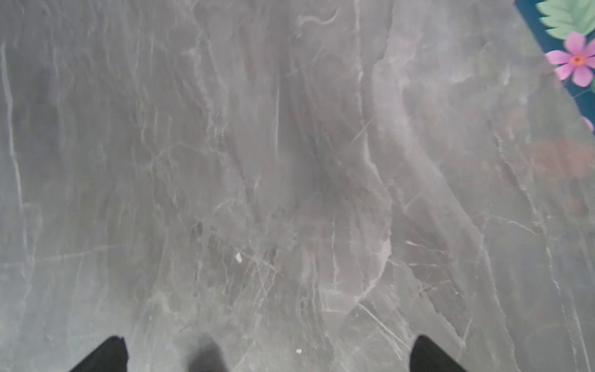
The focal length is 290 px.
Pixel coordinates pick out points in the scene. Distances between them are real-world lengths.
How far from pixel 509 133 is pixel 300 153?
0.235m

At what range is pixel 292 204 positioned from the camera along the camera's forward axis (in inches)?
7.96

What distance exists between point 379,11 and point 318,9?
0.063 m

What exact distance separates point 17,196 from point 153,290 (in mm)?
84

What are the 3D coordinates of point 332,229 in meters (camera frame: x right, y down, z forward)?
(0.024, 0.030, 0.213)

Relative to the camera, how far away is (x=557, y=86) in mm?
359

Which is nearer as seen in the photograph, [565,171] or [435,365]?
[435,365]

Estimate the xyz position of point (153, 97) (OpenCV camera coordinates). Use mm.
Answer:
(-90, -51, 173)

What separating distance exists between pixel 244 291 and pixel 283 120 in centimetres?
11.2

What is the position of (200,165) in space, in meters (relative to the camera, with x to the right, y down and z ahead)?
(-0.062, -0.012, 0.180)

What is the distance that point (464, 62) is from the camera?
0.982 feet

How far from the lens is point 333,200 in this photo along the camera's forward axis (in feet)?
0.711

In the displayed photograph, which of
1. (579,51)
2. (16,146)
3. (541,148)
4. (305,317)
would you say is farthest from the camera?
(579,51)

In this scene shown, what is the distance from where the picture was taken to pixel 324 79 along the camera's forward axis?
0.747ft

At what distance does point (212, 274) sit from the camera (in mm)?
174

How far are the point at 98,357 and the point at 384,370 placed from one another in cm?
19.9

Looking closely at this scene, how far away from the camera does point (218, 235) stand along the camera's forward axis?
17.8 centimetres

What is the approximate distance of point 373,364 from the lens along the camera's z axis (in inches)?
8.35

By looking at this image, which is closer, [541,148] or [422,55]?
[422,55]

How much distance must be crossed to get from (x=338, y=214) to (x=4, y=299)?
0.198 metres

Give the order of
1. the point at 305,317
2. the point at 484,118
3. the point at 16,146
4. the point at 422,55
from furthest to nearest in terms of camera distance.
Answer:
the point at 484,118, the point at 422,55, the point at 305,317, the point at 16,146

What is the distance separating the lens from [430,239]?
0.821ft

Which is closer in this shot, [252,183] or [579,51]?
[252,183]
